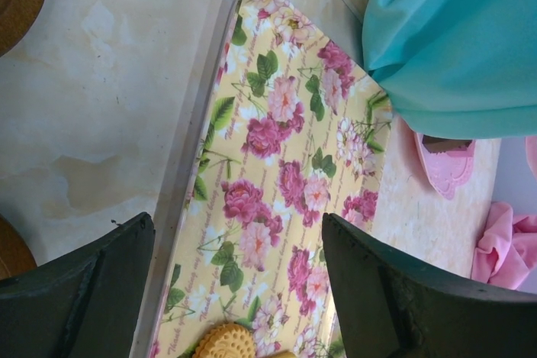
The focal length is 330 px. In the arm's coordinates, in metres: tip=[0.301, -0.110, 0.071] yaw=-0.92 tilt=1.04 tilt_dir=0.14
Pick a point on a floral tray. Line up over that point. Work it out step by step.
Floral tray: at (289, 163)
Going straight down, the gripper lands at: (173, 210)
Error right in the picture ≈ 0.095 m
Error up in the picture ≈ 0.029 m
Picture right, in the arm's axes = (cos(yaw), sin(yaw)) = (cos(-0.92), sin(-0.92)) = (0.606, -0.796)
Picture up, in the arm's axes = (-sin(yaw), cos(yaw)) = (0.796, 0.606)
Move = error right · picture right + error up · picture up = 0.095 · (0.606, -0.796) + 0.029 · (0.796, 0.606) = (0.081, -0.058) m
Target = tip + move = (0.301, -0.110) + (0.081, -0.058) = (0.382, -0.168) m
Length of the move = √(0.081² + (-0.058)²) = 0.100 m
Lined up before moving (within 0.02 m)? 0.100 ≥ 0.02, so no
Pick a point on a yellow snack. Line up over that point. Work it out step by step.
Yellow snack: at (226, 346)
Going straight down, the gripper lands at: (173, 210)
Error right in the picture ≈ 0.032 m
Error up in the picture ≈ -0.088 m
Picture right, in the arm's axes = (cos(yaw), sin(yaw)) = (cos(-0.92), sin(-0.92)) = (0.606, -0.796)
Picture up, in the arm's axes = (-sin(yaw), cos(yaw)) = (0.796, 0.606)
Move = error right · picture right + error up · picture up = 0.032 · (0.606, -0.796) + (-0.088) · (0.796, 0.606) = (-0.051, -0.079) m
Target = tip + move = (0.301, -0.110) + (-0.051, -0.079) = (0.250, -0.189) m
Length of the move = √((-0.051)² + (-0.079)²) = 0.094 m
Lined up before moving (within 0.02 m)? 0.094 ≥ 0.02, so no
